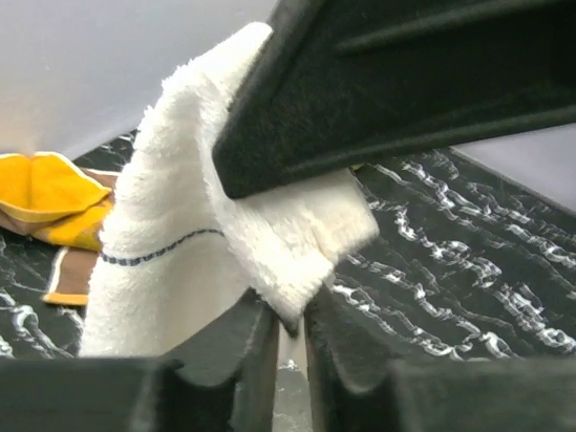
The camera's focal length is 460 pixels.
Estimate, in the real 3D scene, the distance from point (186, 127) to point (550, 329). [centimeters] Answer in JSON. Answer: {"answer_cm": 59.7}
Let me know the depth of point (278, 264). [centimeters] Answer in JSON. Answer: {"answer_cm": 10.2}
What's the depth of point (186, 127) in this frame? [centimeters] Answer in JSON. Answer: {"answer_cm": 10.7}
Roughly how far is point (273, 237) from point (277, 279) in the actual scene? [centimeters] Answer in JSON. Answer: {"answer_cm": 1.0}
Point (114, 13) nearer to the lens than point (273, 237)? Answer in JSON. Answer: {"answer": false}
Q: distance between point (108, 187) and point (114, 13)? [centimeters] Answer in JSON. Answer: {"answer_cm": 23.5}
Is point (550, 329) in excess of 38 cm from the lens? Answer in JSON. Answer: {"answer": true}
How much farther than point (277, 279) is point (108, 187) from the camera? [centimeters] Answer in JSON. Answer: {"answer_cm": 52.0}
